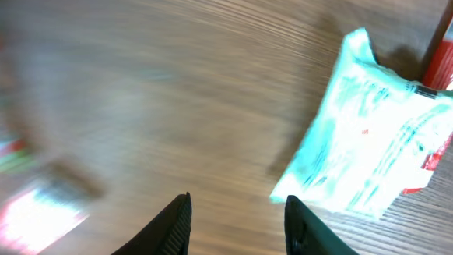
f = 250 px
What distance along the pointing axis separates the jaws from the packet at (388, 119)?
5.8 cm
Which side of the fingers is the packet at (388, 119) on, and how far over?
8.6 cm right
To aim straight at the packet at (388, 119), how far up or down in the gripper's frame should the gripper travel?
0.9 cm up
